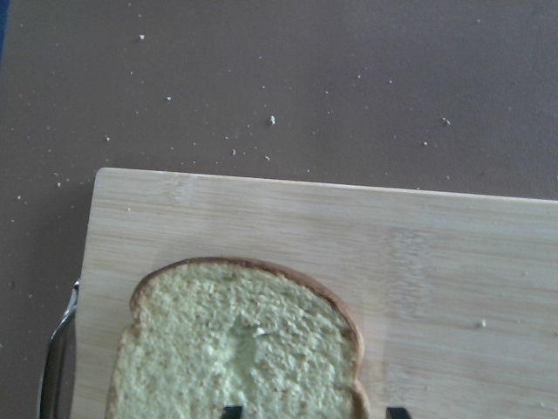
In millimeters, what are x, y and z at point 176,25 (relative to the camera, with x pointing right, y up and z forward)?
(-60, 105, 233)

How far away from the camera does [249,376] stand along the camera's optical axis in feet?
0.547

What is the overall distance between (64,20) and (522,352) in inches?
12.05

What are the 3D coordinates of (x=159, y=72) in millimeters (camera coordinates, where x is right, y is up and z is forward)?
(-69, 78, 232)

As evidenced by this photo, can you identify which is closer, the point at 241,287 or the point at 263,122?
the point at 241,287

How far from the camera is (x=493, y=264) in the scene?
0.166 metres

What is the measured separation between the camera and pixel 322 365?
161mm

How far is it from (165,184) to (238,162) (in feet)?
0.129

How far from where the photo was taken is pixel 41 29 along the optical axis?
257mm

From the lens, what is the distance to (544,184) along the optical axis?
17.7cm

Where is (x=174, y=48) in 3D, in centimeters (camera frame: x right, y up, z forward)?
(-6.1, 9.2, 23.2)

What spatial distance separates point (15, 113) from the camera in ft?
0.839

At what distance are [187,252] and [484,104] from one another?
0.518 feet

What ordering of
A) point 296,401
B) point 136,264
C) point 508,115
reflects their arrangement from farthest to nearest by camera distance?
point 136,264
point 508,115
point 296,401

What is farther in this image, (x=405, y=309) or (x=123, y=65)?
(x=123, y=65)

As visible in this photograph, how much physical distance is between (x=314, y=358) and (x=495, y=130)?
5.13 inches

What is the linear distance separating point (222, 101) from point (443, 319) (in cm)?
15.4

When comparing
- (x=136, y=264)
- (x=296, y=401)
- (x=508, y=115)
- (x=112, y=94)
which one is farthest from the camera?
(x=112, y=94)

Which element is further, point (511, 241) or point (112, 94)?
point (112, 94)

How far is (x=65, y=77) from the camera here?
0.249 metres

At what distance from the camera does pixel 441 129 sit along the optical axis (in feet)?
0.626

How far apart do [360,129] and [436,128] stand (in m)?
0.035

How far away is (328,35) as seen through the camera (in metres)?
0.210
